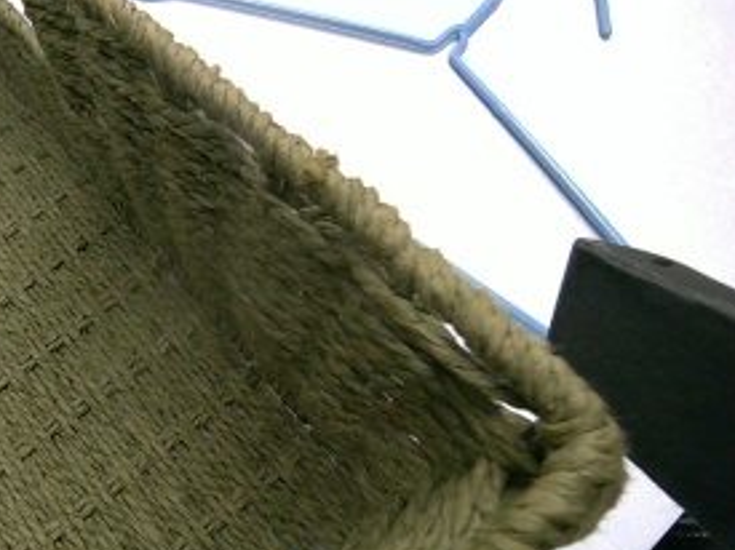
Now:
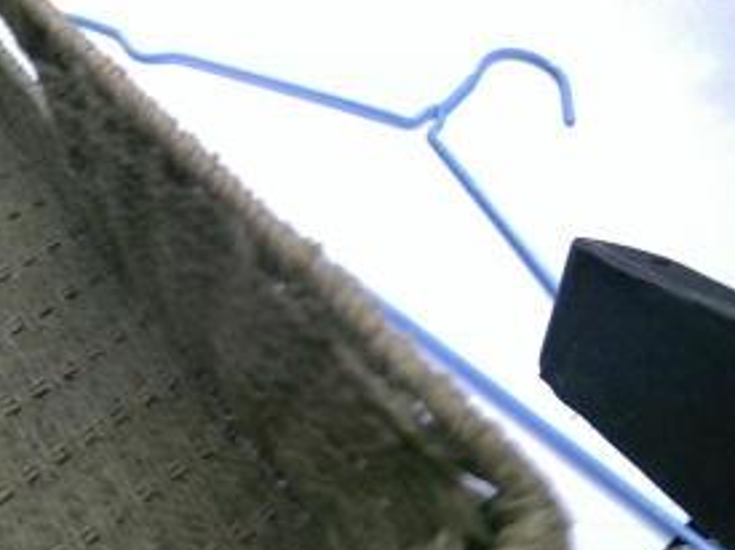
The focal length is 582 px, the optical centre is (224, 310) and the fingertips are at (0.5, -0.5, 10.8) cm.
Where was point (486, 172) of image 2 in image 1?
[514, 91]
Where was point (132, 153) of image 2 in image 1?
[129, 80]
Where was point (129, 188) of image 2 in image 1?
[130, 121]
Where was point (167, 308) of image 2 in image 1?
[179, 252]
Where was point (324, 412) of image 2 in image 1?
[348, 346]
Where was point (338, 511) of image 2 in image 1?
[366, 450]
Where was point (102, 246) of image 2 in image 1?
[111, 195]
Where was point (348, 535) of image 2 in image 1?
[378, 474]
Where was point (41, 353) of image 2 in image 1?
[55, 308]
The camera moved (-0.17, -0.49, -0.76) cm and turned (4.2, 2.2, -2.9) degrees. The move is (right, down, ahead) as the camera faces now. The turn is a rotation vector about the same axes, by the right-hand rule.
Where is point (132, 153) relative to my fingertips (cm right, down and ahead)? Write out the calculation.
Match in image 1: (129, 80)
Lens distortion: small
Corrected for the turn = (129, 80) rotated by (-4.2, -2.2, 2.9) degrees = (119, 122)
Disparity in y = 122 − 153 = -31 px
Pixels from centre = 122 − 310 = -188 px
Depth = (focal length × move down − pixels from centre × move ahead) / disparity = (582 × (-0.49) − (-188) × (-0.76)) / (-31) = (-285.18 − 142.88) / (-31) = -428.06 / (-31) = 13.8 cm
Right of the camera = (x − centre x) × depth / focal length = (132 − 224) × 13.8 / 582 = -2.2 cm
Down from the camera = (y − centre y) × depth / focal length = (153 − 310) × 13.8 / 582 = -3.7 cm
Offset = (right, down, depth) − fingertips = (-2.2, -3.7, 13.8) − (0.5, -0.5, 10.8) = (-2.7, -3.2, 3.0) cm
Between the fingers? no
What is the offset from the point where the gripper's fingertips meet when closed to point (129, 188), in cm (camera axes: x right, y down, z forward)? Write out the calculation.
Match in image 1: (130, 121)
Lens distortion: small
Corrected for the turn = (130, 121) rotated by (-4.2, -2.2, 2.9) degrees = (118, 161)
Disparity in y = 161 − 188 = -27 px
Pixels from centre = 161 − 310 = -149 px
Depth = (focal length × move down − pixels from centre × move ahead) / disparity = (582 × (-0.49) − (-149) × (-0.76)) / (-27) = (-285.18 − 113.24) / (-27) = -398.42 / (-27) = 14.8 cm
Right of the camera = (x − centre x) × depth / focal length = (129 − 224) × 14.8 / 582 = -2.4 cm
Down from the camera = (y − centre y) × depth / focal length = (188 − 310) × 14.8 / 582 = -3.1 cm
Offset = (right, down, depth) − fingertips = (-2.4, -3.1, 14.8) − (0.5, -0.5, 10.8) = (-2.9, -2.6, 4.0) cm
Between the fingers? no
